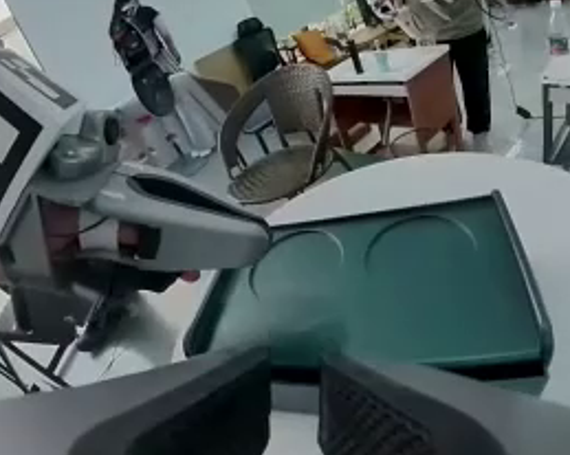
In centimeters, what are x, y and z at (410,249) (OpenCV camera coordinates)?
(9.6, 1.8, 24.6)

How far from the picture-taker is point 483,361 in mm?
162

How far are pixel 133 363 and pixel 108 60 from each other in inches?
123.66

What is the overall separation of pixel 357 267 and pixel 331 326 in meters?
0.054

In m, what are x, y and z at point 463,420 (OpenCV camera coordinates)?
(0.039, 0.044, 0.064)

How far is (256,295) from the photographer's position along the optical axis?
274mm

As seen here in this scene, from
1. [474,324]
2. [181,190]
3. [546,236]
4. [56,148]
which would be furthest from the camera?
[546,236]

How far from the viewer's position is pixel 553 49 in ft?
2.534

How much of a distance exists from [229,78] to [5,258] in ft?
14.019

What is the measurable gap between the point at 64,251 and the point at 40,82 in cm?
9.2

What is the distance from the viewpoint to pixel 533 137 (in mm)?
1848

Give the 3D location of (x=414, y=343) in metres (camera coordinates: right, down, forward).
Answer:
(0.077, 0.071, 0.189)

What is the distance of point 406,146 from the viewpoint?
147.5cm

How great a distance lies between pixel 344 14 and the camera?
463.6 cm

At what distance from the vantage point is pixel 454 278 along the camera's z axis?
21.1cm

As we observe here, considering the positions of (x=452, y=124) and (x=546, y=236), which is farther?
(x=452, y=124)

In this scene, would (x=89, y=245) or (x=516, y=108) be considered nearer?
(x=89, y=245)

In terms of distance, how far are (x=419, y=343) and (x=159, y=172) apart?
0.658 ft

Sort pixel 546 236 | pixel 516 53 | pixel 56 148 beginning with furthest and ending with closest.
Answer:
pixel 516 53
pixel 546 236
pixel 56 148

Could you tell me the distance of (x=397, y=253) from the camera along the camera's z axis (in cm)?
24.8

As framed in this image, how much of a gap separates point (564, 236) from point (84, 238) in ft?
1.288

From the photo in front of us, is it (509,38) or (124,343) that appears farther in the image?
(509,38)

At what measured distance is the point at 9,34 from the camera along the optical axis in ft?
7.859
